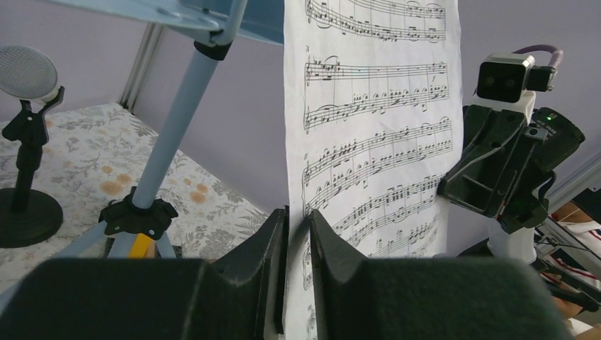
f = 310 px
(1) Point (x=428, y=158) — depth? (in inches)
Solution: 9.3
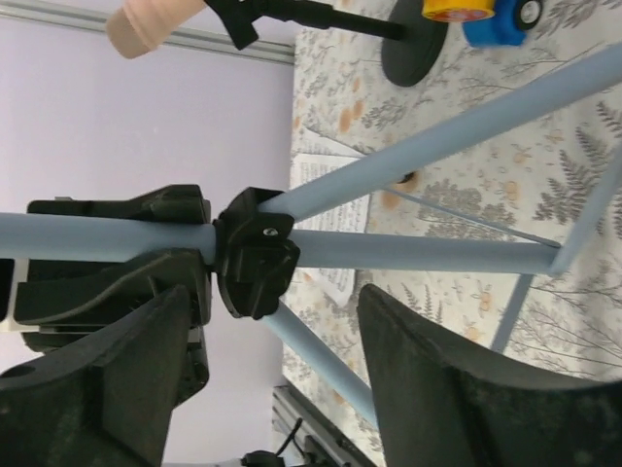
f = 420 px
(2) Point (x=33, y=205) — depth? (in inches)
Solution: 8.5
